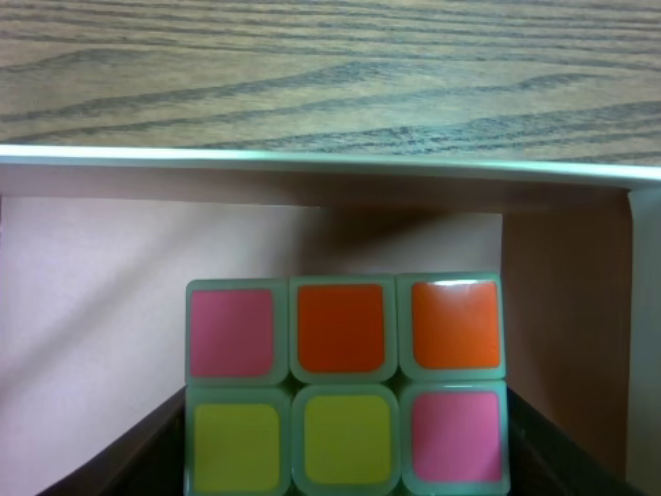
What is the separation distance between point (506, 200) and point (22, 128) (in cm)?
17.5

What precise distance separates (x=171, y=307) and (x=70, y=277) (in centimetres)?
4.0

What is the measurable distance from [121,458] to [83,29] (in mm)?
168

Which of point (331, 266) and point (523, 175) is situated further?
point (331, 266)

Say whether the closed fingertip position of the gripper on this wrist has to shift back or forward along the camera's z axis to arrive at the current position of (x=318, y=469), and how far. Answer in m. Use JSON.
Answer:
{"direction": "back", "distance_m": 0.021}

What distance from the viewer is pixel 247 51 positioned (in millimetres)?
166

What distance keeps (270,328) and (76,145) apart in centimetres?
13.7

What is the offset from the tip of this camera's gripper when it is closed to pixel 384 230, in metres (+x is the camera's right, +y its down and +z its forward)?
(0.017, -0.041, 0.068)

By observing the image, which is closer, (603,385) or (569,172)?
(569,172)

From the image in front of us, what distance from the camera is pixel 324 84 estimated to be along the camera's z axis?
0.538 ft

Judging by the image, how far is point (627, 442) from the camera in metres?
0.085

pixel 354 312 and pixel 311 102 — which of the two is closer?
pixel 354 312

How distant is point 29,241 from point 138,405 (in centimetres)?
7.4

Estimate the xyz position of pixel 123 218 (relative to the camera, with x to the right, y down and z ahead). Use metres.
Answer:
(-0.077, -0.011, 0.168)

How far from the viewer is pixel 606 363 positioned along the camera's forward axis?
3.66 inches

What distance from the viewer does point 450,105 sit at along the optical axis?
16.2cm

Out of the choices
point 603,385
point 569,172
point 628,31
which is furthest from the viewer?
point 628,31

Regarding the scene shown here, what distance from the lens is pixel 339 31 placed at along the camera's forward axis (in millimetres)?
164

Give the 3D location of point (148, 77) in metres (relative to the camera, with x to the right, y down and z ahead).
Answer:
(-0.068, -0.064, 0.168)

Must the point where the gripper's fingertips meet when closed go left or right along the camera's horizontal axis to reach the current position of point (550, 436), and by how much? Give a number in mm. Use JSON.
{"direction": "right", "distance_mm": 31}

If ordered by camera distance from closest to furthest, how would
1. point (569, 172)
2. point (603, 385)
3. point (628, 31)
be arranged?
1. point (569, 172)
2. point (603, 385)
3. point (628, 31)

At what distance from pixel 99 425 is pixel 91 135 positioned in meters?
0.108

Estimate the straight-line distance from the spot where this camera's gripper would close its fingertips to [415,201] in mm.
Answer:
70

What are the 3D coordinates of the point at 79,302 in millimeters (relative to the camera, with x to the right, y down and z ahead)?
(-94, 20, 169)

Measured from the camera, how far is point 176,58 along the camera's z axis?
167 mm

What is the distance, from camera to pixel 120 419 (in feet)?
0.550

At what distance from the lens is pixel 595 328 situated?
0.324ft
